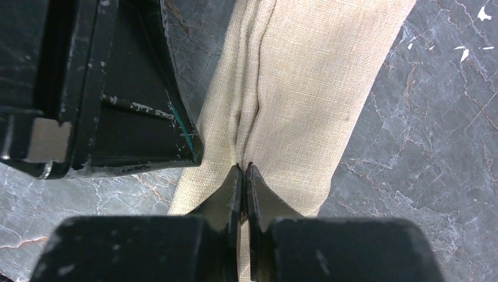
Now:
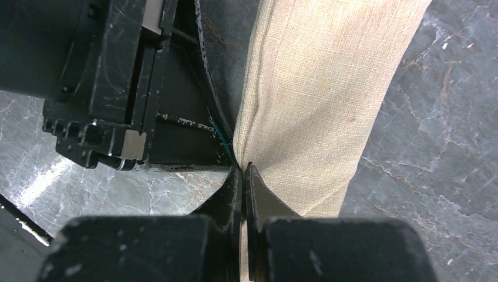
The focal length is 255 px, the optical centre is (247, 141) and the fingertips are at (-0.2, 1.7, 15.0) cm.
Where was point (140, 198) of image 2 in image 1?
[85, 201]
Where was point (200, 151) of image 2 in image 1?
[157, 145]
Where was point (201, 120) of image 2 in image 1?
[159, 106]
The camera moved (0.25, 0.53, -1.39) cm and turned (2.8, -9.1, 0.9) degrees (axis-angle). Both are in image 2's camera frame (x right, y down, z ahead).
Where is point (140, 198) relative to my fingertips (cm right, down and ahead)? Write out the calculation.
Match in image 1: (85, 201)
Lens distortion: small
Without the rotation = (85, 201) rotated by (-2.8, 9.1, -0.9) degrees = (136, 211)
Disparity in y = 211 - 198 = 13 px
Pixels from centre = 211 - 141 = 70 px
Depth = (focal length × move down - pixels from centre × move ahead) / disparity = (255 × 0.53 - 70 × (-1.39)) / 13 = (135.15 - (-97.3)) / 13 = 232.45 / 13 = 17.9 cm
Right of the camera = (x - centre x) × depth / focal length = (140 - 247) × 17.9 / 255 = -7.5 cm
Down from the camera = (y - centre y) × depth / focal length = (198 - 141) × 17.9 / 255 = 4.0 cm
Offset = (right, down, depth) - fingertips = (-7.5, 4.0, 17.9) - (-0.2, 1.7, 15.0) = (-7.3, 2.3, 2.9) cm
Between the fingers? no
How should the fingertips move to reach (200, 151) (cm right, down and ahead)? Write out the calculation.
Match in image 1: (157, 145)
Lens distortion: small
Without the rotation = (157, 145) rotated by (-2.8, 9.1, -0.9) degrees = (201, 158)
Disparity in y = 158 - 151 = 7 px, too small to triangulate
Depth ≈ 14.0 cm
Right of the camera = (x - centre x) × depth / focal length = (200 - 247) × 14.0 / 255 = -2.6 cm
Down from the camera = (y - centre y) × depth / focal length = (151 - 141) × 14.0 / 255 = 0.5 cm
Offset = (right, down, depth) - fingertips = (-2.6, 0.5, 14.0) - (-0.2, 1.7, 15.0) = (-2.4, -1.2, -1.0) cm
Between the fingers? maybe
